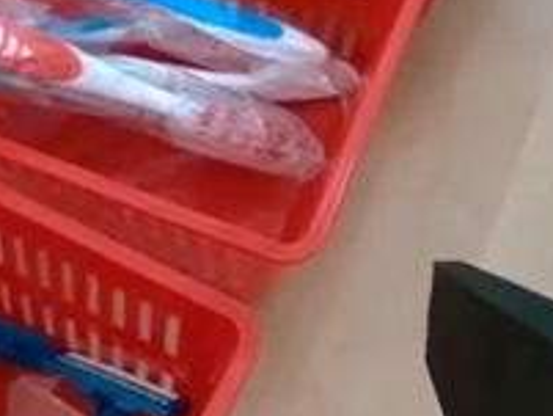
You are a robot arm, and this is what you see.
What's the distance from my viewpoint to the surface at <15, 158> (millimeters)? 206
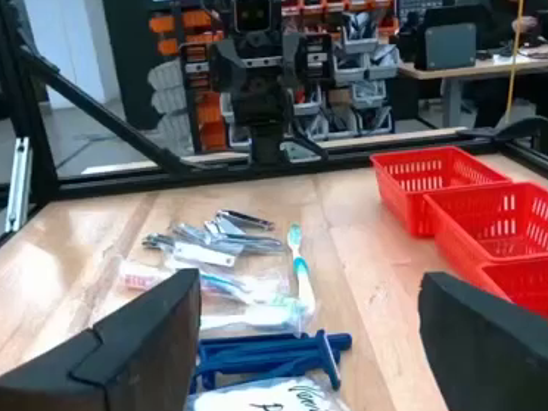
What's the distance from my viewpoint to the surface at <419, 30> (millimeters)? 2181
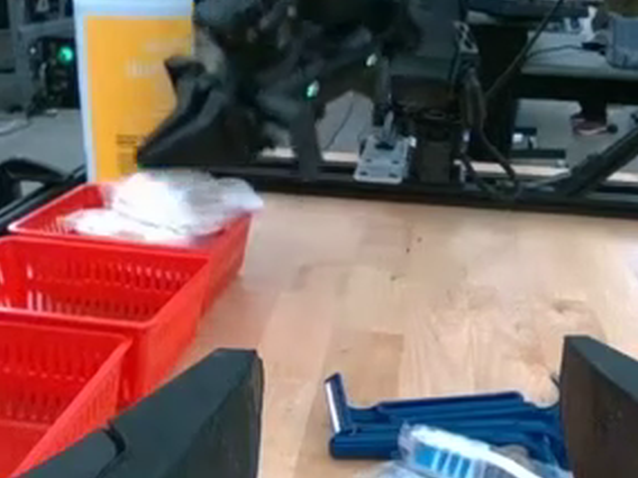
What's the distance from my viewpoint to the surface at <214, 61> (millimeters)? 525
